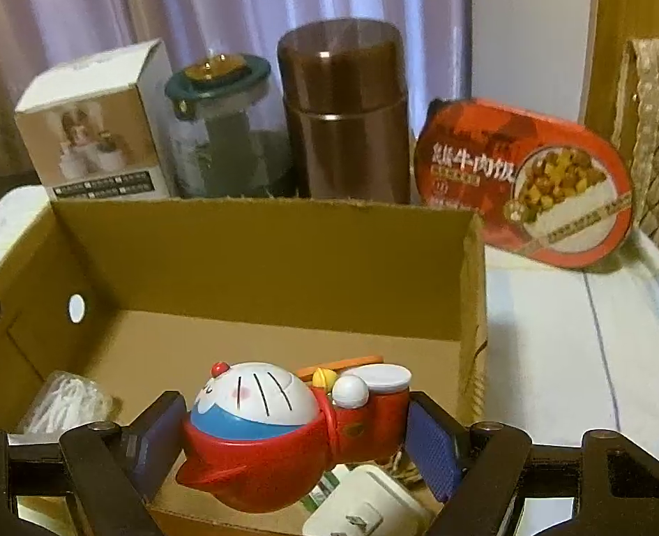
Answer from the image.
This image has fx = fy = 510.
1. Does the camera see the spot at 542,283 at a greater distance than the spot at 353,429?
Yes
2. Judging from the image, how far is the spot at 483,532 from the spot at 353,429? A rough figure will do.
About 6 cm
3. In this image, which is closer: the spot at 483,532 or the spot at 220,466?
The spot at 483,532
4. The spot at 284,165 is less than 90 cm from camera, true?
Yes
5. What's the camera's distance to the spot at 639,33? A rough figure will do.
About 42 cm
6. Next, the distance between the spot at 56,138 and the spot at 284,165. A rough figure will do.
About 22 cm
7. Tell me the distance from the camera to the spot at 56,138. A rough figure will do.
About 43 cm
